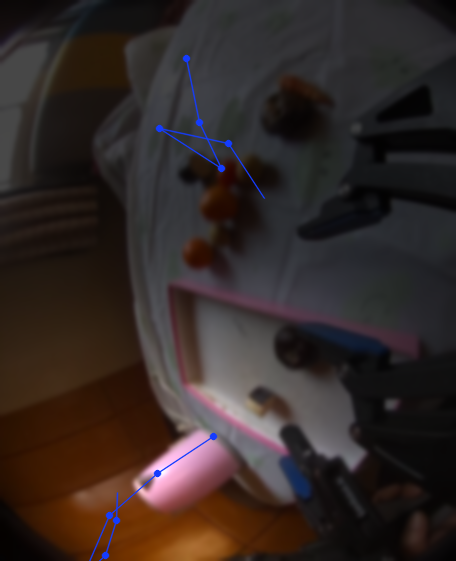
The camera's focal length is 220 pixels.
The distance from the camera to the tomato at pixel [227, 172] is 19.5 centimetres.
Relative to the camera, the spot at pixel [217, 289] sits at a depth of 25.6 centimetres.
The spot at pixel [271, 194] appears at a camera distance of 19.1 centimetres.
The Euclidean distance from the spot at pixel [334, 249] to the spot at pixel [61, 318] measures 148.3 centimetres.
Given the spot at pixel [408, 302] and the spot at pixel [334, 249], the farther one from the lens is the spot at pixel [334, 249].
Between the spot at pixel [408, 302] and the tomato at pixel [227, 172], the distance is 19.9 centimetres.
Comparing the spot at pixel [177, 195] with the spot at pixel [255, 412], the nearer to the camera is the spot at pixel [255, 412].
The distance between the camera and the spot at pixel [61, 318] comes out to 97.3 centimetres.
